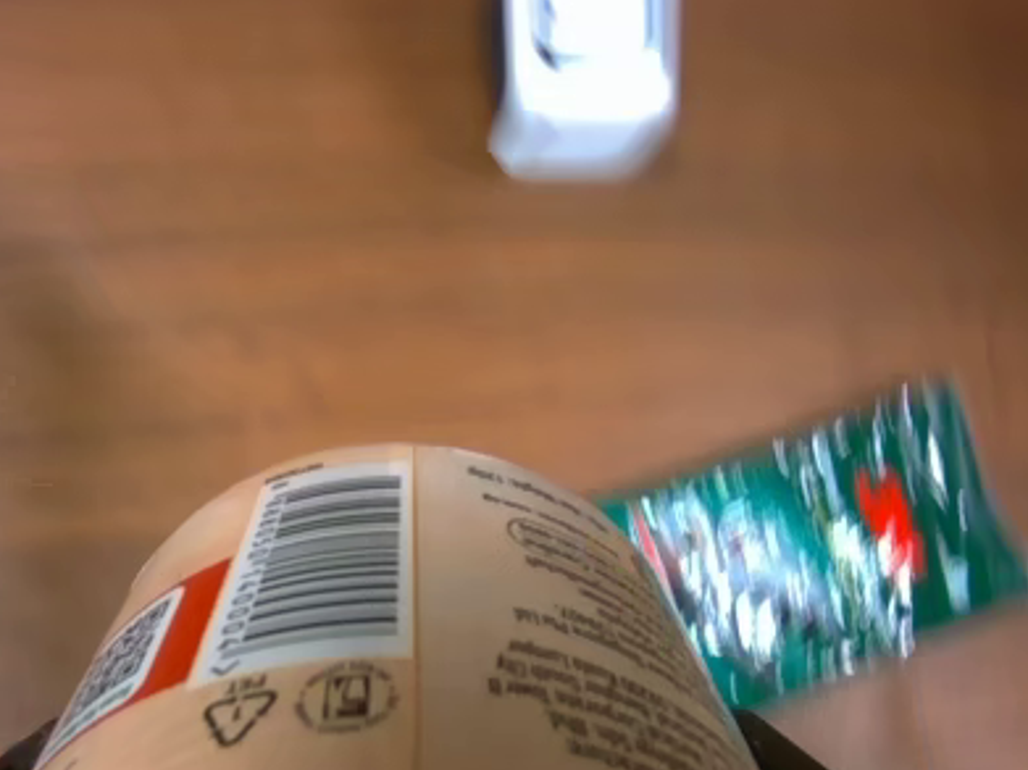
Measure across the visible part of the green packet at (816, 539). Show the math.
Real size ≈ 14.0 cm
Endpoints: (778, 437), (865, 666)
Size in the image = √((865 - 778)² + (666 - 437)²) = 245 px
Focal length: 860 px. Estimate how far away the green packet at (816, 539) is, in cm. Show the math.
Depth = focal length · real size / size in the image = 860 · 14.0 / 245 = 49.1 cm
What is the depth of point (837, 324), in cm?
52.5
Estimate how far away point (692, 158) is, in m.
0.521
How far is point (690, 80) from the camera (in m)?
0.529
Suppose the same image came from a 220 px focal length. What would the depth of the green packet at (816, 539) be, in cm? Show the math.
Depth = focal length · real size / size in the image = 220 · 14.0 / 245 = 12.6 cm
